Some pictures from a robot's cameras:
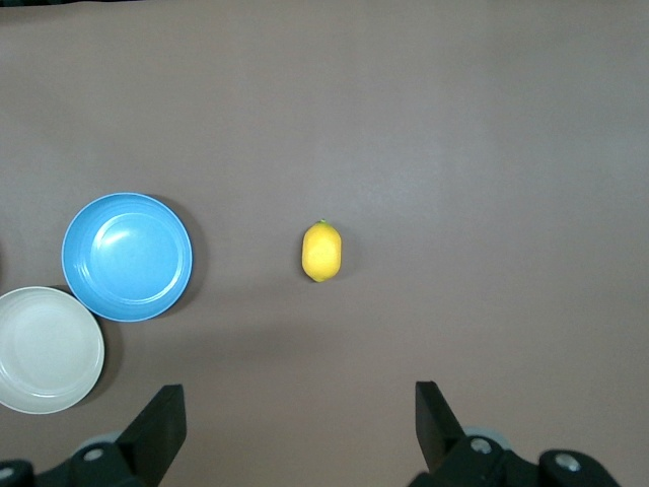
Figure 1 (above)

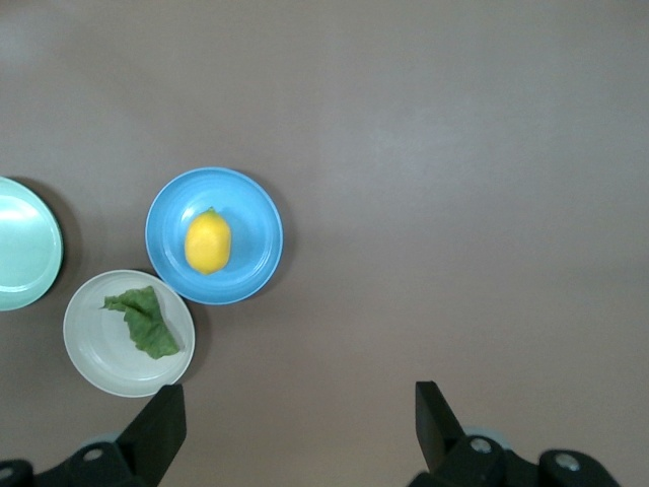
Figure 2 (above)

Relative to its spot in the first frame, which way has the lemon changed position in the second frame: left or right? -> Left
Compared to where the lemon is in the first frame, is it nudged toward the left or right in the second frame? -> Left
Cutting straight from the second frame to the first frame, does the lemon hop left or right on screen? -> Right
